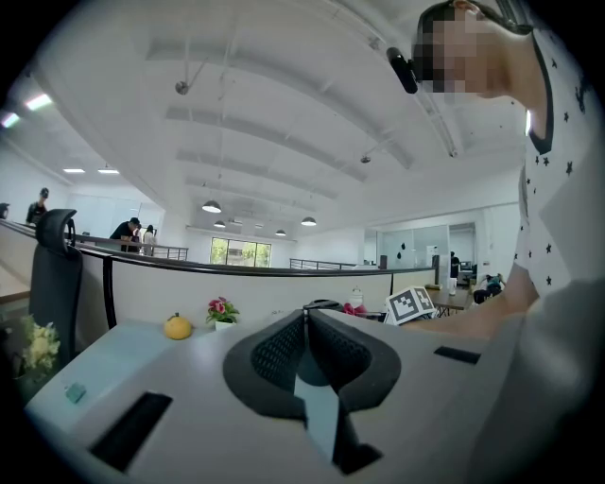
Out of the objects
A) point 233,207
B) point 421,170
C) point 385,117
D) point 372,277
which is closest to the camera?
point 372,277

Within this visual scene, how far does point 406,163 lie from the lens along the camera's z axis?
2.94 m

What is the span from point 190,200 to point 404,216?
748.9 cm

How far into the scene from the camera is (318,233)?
6191 mm

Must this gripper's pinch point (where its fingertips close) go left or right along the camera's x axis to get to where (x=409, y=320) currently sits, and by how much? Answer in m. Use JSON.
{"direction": "right", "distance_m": 0.207}

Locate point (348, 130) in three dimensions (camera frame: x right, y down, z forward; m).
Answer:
(0.951, -2.300, 2.509)

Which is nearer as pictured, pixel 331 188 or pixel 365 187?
pixel 365 187

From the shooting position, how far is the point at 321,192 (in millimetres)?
5157

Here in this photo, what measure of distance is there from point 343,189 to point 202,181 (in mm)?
4981

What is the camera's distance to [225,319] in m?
0.45

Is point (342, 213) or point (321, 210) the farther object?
point (321, 210)

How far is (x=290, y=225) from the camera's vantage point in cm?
686.8

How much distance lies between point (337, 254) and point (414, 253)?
2768 millimetres

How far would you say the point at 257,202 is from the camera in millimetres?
5745

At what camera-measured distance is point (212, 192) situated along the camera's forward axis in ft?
15.41

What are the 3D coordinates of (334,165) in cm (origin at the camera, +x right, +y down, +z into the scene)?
(86.5, -207.2, 369.3)

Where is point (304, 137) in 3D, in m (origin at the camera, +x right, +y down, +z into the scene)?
(0.037, -2.368, 2.890)

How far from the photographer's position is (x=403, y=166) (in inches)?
117.91

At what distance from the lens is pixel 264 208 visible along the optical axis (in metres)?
6.11

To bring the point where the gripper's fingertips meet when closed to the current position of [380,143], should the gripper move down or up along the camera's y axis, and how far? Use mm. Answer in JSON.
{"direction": "up", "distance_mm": 2075}

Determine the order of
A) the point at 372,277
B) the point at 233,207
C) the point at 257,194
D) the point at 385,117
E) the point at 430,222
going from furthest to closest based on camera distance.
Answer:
the point at 233,207 > the point at 257,194 > the point at 430,222 > the point at 385,117 > the point at 372,277

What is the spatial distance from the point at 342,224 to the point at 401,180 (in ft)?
7.93

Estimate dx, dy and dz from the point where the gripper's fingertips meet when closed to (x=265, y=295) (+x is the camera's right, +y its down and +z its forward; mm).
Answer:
(-177, 195, 489)

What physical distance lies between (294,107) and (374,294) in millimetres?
3143

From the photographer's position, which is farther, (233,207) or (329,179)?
(233,207)

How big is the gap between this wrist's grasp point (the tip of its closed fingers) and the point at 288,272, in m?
0.60

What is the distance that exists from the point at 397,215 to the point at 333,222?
2457 mm
